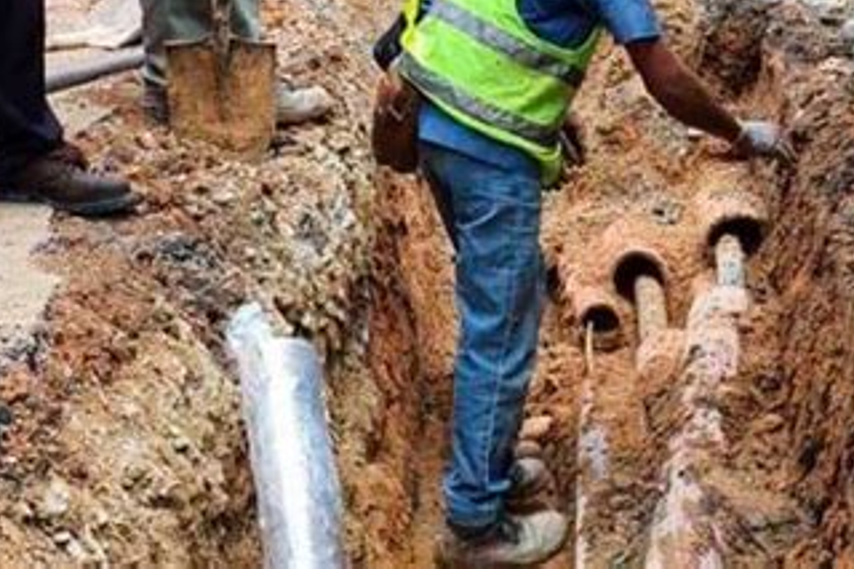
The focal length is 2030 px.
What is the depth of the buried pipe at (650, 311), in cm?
595.7
